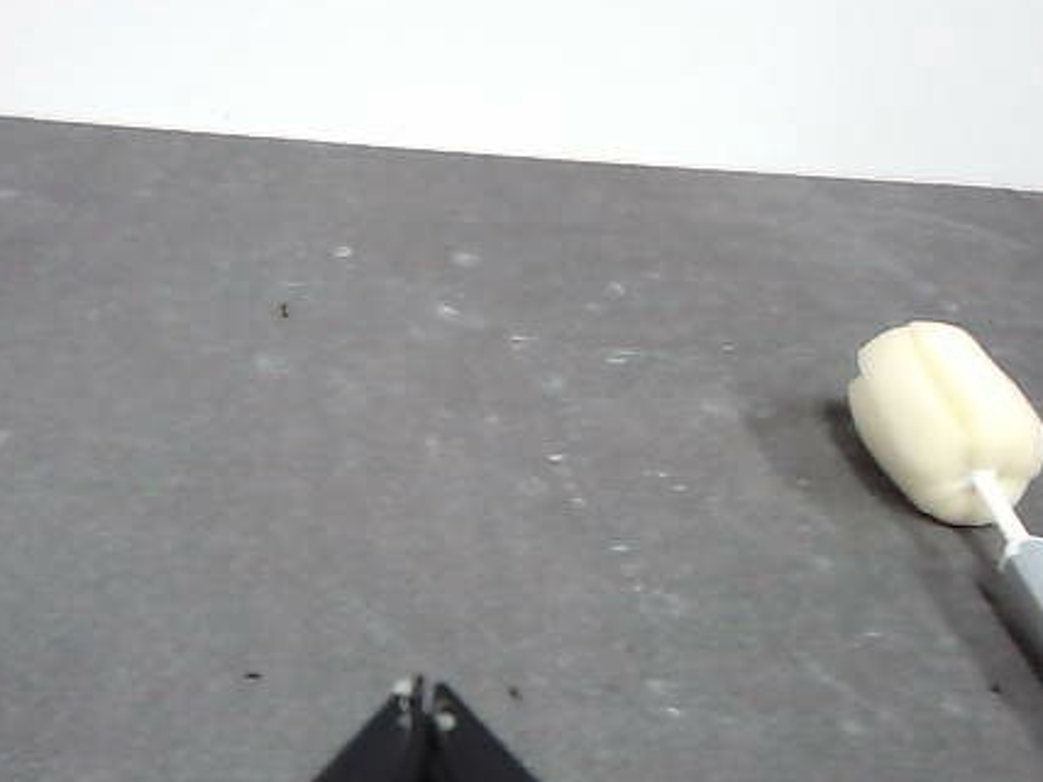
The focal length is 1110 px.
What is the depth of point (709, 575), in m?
0.358
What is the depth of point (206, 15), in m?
0.651
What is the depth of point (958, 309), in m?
0.577
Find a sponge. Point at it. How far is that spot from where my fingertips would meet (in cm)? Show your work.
Where the fingertips would meet: at (423, 721), depth ≈ 13.3 cm
Sponge: at (939, 416), depth ≈ 39.4 cm
Ahead = object depth − fingertip depth = 39.4 − 13.3 = 26.1 cm
Right of the fingertips ≈ 18.2 cm
Down from the fingertips ≈ -5.6 cm
Straight-line distance = √(ahead² + right² + down²) = √(26.1² + 18.2² + (-5.6)²) = 32.3 cm
